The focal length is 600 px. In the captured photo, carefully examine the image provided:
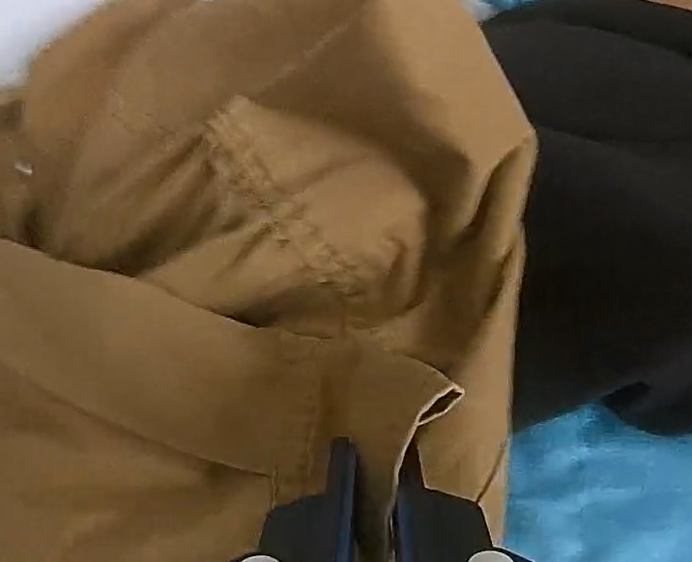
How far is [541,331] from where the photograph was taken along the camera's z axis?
0.515ft

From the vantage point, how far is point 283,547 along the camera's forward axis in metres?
0.08

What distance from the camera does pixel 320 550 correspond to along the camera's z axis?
81 mm

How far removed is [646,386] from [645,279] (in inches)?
1.14

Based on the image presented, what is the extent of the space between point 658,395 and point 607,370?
0.056 feet

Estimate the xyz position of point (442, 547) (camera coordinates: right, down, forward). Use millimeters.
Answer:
(14, 39, 81)

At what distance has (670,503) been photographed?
0.13m

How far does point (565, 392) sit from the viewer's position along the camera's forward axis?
0.15 m

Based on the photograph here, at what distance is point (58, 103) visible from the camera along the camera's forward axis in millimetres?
235

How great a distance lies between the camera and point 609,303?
149 millimetres

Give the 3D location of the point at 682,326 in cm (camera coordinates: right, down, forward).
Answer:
(8.6, 1.1, 13.7)

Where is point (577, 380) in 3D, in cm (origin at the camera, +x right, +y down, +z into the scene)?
(6.2, 2.6, 15.2)

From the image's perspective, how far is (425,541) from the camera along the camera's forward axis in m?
0.08

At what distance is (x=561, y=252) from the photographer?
0.16 metres
